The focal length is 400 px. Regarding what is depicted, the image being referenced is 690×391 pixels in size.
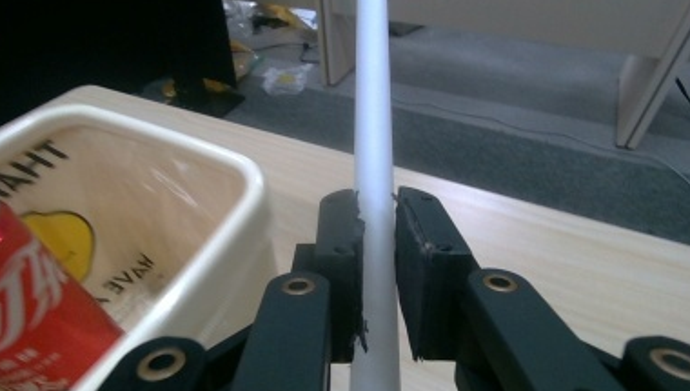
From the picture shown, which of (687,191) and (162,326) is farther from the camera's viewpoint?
(687,191)

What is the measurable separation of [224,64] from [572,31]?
1.21m

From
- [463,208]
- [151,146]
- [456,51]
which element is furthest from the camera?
[456,51]

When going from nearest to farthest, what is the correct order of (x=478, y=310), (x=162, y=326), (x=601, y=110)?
(x=478, y=310)
(x=162, y=326)
(x=601, y=110)

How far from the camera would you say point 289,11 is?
2285 millimetres

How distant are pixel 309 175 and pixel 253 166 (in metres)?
0.22

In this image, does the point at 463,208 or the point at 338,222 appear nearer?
the point at 338,222

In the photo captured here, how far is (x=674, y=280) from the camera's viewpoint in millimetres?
298

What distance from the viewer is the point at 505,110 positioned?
1606 millimetres

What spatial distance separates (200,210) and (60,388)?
0.12 meters

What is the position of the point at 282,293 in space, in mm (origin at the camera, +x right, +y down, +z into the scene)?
(-10, 16, 66)

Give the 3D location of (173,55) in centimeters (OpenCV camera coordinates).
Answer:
(-63.4, -51.7, 143.9)

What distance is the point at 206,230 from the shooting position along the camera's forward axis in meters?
0.24

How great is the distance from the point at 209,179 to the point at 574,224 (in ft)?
0.99

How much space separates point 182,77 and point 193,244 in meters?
1.45

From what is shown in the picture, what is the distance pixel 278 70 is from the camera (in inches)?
75.15

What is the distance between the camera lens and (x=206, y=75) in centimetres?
150.0

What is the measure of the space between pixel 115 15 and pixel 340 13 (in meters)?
0.81

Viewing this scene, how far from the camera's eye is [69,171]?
23.8 cm

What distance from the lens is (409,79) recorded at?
181.8 cm

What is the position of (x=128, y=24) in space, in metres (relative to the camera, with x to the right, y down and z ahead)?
(-0.746, -0.587, 1.332)

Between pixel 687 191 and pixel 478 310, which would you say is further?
pixel 687 191

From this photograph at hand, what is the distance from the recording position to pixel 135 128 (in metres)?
0.21
